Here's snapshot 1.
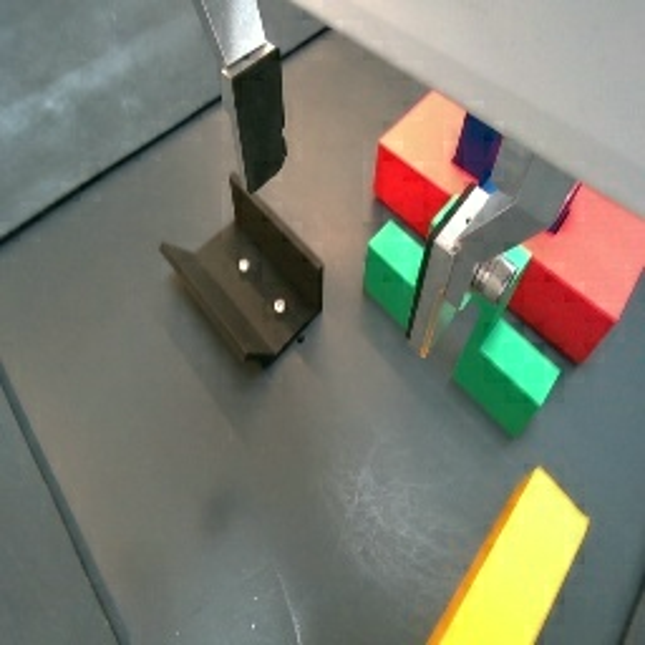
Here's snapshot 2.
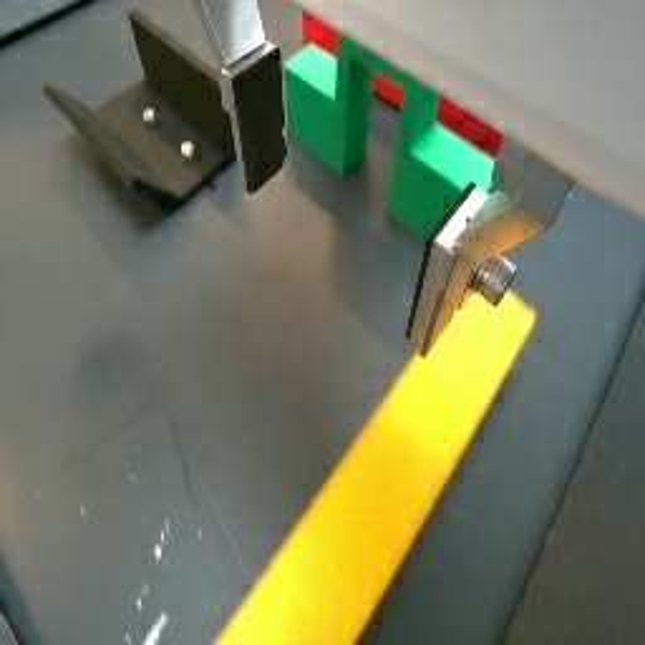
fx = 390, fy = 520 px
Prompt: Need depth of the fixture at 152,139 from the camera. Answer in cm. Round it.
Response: 31

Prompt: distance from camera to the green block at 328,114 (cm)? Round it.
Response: 28

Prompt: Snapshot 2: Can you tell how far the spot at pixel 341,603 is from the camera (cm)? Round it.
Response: 15

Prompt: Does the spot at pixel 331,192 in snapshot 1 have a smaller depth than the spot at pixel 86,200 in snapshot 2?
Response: no

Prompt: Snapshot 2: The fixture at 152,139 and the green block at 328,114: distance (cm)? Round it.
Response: 14

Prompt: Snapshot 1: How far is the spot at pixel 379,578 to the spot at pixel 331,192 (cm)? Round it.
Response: 29

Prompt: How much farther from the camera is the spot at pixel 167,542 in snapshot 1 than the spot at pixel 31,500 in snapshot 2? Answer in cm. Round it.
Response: 7

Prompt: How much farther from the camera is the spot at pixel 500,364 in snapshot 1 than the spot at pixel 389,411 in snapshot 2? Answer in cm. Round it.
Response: 11

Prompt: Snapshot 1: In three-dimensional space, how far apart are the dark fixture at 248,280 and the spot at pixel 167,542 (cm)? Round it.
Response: 18

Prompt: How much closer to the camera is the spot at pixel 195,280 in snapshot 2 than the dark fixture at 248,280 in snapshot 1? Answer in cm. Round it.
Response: 11

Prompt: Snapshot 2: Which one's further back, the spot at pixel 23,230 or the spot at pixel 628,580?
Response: spot at pixel 23,230

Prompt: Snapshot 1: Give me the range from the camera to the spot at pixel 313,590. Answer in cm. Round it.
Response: 26

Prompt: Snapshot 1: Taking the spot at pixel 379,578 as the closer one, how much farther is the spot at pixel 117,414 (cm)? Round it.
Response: 5

